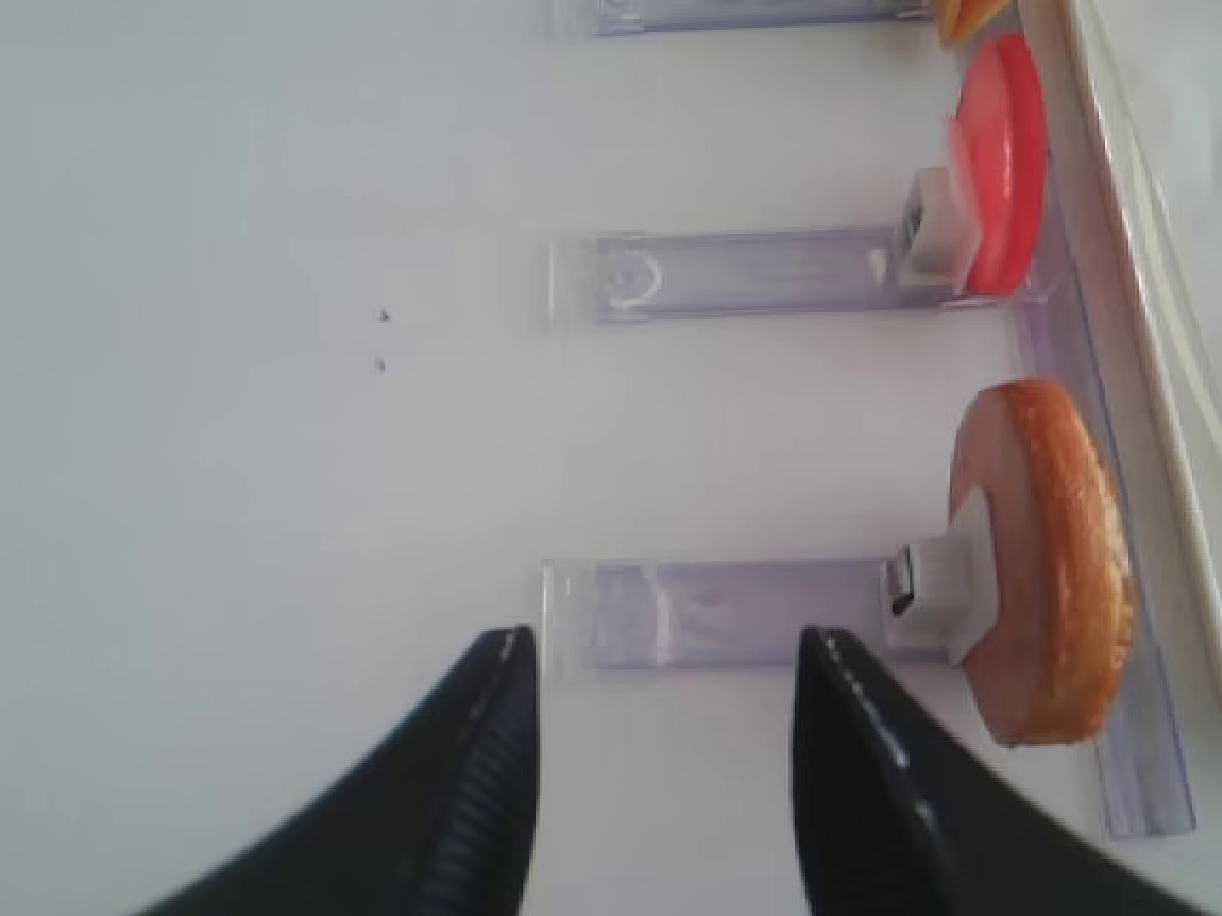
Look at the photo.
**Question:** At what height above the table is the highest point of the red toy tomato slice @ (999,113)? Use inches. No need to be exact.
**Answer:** Its top is 3 inches up.

